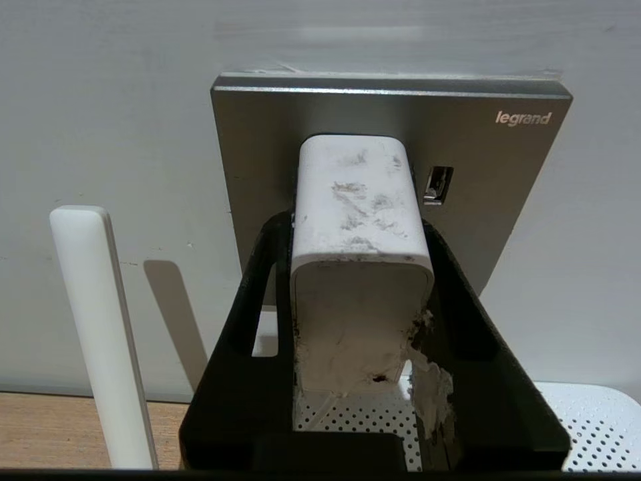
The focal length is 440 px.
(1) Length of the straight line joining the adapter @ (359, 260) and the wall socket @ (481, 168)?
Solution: Around 5.1 centimeters
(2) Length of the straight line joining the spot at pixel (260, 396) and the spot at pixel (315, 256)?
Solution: Around 3.1 centimeters
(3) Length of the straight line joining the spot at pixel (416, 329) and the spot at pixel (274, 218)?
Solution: Around 4.8 centimeters
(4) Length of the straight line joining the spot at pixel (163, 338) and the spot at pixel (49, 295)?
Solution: Around 5.1 centimeters
